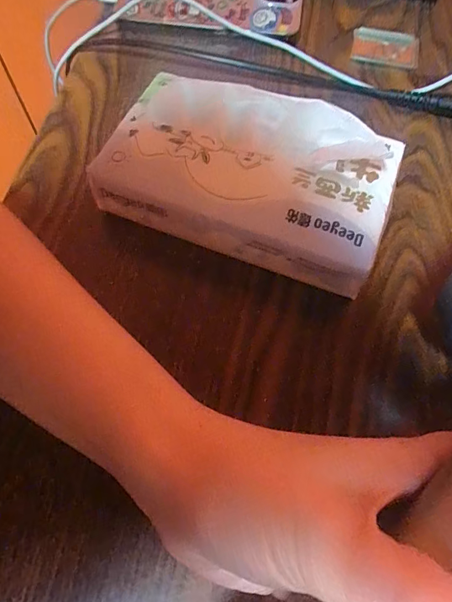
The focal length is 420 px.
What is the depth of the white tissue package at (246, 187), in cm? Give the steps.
Edge pixels: (118, 125), (386, 219)
Actual size ≈ 15.4 cm
Size in pixels = √((386 - 118)² + (219 - 125)²) = 284 px
Depth = focal length · actual size / size in pixels = 420 · 15.4 / 284 = 22.8 cm
